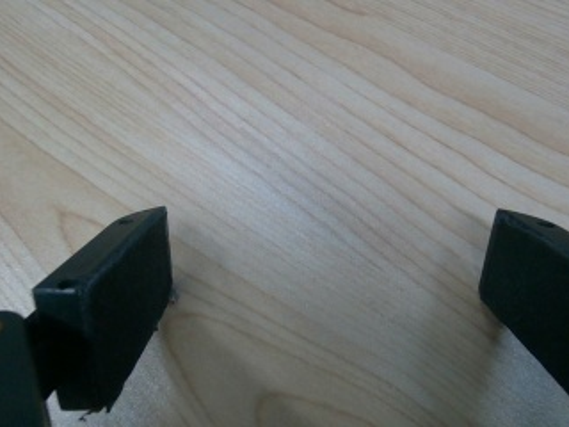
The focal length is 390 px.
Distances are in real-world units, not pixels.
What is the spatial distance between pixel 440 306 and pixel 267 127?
7.4 centimetres

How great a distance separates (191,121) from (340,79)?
0.176ft

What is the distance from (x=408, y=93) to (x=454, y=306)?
0.073 m

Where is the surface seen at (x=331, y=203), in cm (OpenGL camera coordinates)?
(1.4, 0.3, -11.2)

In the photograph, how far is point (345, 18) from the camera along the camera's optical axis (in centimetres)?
14.9

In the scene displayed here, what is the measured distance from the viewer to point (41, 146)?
12.3 centimetres

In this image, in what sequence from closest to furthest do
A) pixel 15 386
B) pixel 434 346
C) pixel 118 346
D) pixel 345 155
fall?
pixel 15 386, pixel 118 346, pixel 434 346, pixel 345 155

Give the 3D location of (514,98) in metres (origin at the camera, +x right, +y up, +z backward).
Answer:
(0.078, 0.039, -0.130)

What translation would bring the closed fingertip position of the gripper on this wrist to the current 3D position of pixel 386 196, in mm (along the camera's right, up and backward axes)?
(20, 11, -1)

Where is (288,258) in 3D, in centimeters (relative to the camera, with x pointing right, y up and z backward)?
(0.1, -1.2, -10.5)

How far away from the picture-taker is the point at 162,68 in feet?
0.454

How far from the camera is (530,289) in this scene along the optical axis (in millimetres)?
74

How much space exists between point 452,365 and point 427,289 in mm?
19

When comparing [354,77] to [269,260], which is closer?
[269,260]

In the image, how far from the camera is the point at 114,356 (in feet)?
0.219

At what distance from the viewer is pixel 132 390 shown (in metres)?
0.091

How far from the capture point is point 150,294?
3.14 inches

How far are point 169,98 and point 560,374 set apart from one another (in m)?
0.128

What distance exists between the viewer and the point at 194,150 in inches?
4.80

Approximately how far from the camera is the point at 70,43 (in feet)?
0.476

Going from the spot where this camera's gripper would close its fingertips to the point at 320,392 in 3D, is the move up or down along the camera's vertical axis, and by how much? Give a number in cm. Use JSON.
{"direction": "down", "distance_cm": 3.5}

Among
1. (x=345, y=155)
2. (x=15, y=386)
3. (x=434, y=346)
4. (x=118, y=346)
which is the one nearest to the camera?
(x=15, y=386)

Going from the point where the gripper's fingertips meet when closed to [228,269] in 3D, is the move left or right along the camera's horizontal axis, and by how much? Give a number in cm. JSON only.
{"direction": "left", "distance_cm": 2.5}

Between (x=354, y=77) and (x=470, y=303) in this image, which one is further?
(x=354, y=77)

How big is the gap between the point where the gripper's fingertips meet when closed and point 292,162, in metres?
0.024
